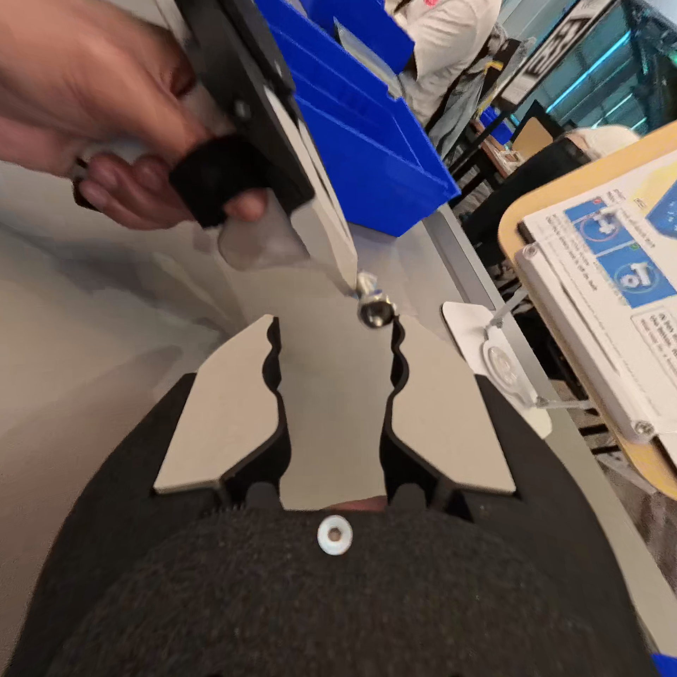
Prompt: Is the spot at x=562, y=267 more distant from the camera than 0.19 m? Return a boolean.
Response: True

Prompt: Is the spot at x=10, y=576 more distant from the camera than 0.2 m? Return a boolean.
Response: False

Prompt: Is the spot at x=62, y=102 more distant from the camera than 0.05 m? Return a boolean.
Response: True

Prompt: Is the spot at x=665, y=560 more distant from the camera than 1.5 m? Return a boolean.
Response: True

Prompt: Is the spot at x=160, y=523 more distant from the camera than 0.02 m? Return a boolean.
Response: True

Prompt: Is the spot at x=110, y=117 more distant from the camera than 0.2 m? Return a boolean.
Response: False

